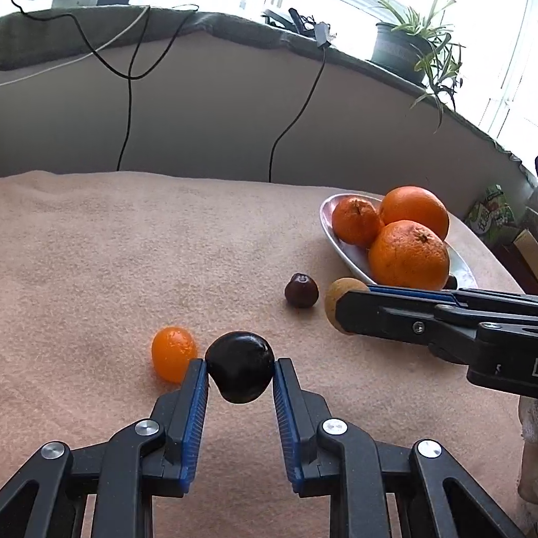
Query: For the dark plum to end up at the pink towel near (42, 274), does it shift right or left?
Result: left
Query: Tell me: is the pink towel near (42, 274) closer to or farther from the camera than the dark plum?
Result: farther
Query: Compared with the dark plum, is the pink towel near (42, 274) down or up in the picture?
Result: up
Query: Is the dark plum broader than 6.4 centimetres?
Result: No
